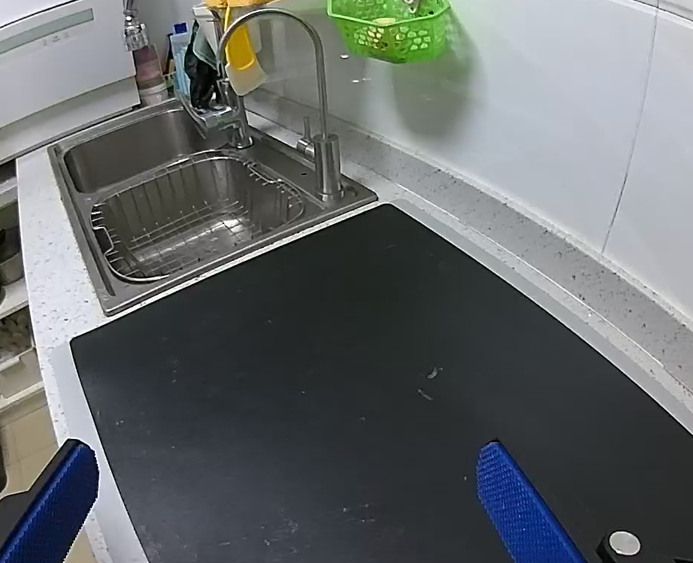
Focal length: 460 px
| depth reading for the surface at 557,45 | 38.8 centimeters |
| viewer distance to the surface at 385,318 | 47.0 centimeters |
| estimated depth of the surface at 301,349 | 43.8 centimeters |
| measured depth of the surface at 328,155 | 62.0 centimeters |
| the surface at 399,371 observed depth | 41.7 centimeters |
| the surface at 301,349 to the surface at 557,45 dist | 40.3 centimeters |
